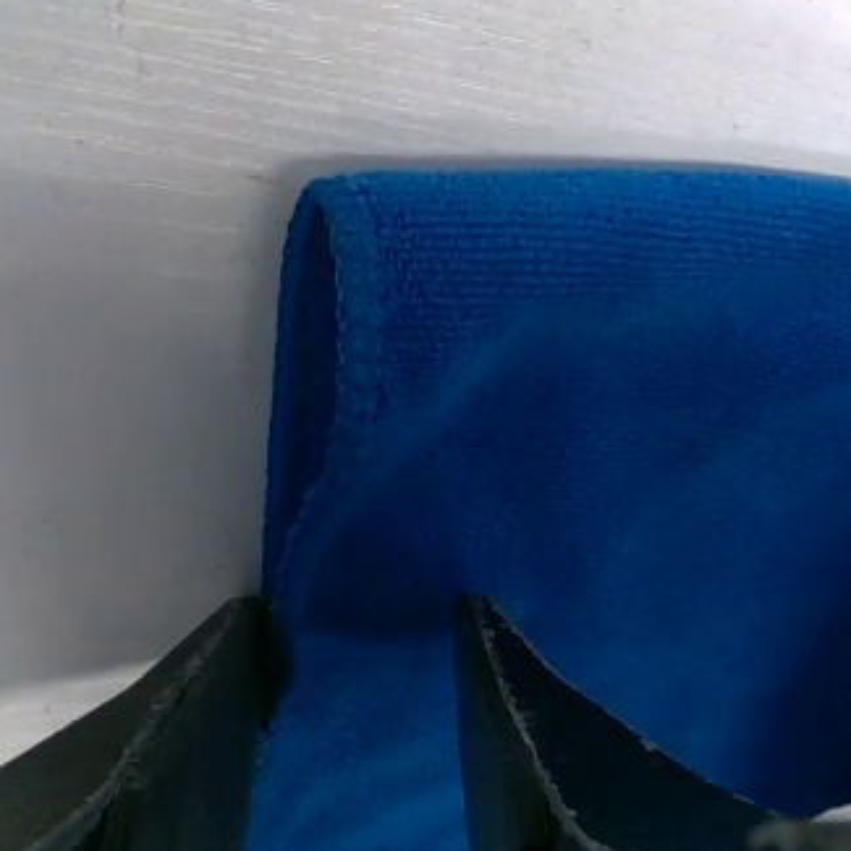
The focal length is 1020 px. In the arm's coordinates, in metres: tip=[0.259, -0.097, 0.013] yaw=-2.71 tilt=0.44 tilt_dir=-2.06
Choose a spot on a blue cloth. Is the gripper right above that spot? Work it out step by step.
Blue cloth: pixel (844, 477)
Where the gripper would land: (358, 603)
Gap right in the picture ≈ 0.084 m
Gap up in the picture ≈ 0.003 m
Picture right, in the arm's axes = (cos(yaw), sin(yaw)) = (cos(-2.71), sin(-2.71)) = (-0.908, -0.418)
Picture up, in the arm's axes = (-sin(yaw), cos(yaw)) = (0.418, -0.908)
Move = gap right * picture right + gap up * picture up = 0.084 * (-0.908, -0.418) + 0.003 * (0.418, -0.908) = (-0.075, -0.038) m
Target = tip + move = (0.259, -0.097) + (-0.075, -0.038) = (0.184, -0.135) m
Distance to move = sqrt((-0.075)^2 + (-0.038)^2) = 0.084 m
Lined up (within 0.02 m)? 0.084 >= 0.02, so no
